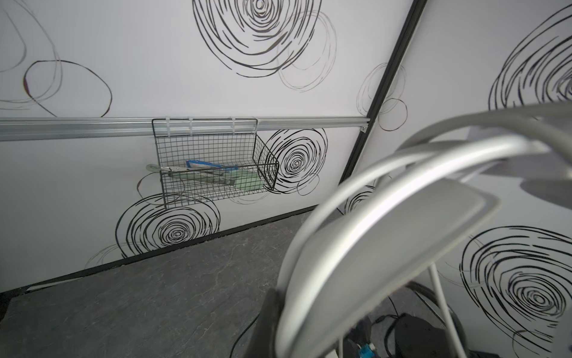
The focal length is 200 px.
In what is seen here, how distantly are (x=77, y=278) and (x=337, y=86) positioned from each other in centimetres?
97.3

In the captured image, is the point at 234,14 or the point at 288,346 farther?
the point at 234,14

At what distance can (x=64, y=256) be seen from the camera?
0.559 metres

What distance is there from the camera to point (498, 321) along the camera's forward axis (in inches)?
23.32

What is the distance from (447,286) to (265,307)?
35.14 inches

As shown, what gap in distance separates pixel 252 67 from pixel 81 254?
0.703 m

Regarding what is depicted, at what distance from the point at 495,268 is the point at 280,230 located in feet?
2.238

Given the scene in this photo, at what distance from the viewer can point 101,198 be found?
53.3cm

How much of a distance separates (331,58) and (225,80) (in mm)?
336

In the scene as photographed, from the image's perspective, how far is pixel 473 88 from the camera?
1.925ft

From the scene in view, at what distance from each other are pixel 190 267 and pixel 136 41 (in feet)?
1.899

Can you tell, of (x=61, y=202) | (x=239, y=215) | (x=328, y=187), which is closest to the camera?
(x=61, y=202)

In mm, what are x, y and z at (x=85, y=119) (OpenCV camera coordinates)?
(-411, -113, 409)

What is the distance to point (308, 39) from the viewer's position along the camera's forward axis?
0.562 meters

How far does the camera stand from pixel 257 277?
2.182ft

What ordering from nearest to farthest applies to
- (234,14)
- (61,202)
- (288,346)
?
1. (288,346)
2. (234,14)
3. (61,202)

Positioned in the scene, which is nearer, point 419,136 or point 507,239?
point 419,136

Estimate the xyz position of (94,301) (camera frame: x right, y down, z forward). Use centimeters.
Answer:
(-51.0, 30.4, 52.3)

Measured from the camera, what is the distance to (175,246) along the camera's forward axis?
713mm

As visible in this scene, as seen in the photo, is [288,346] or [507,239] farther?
[507,239]

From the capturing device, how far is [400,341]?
276 mm

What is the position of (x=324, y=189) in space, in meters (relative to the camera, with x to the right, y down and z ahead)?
(0.190, 0.050, 1.007)

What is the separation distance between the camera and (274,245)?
778mm
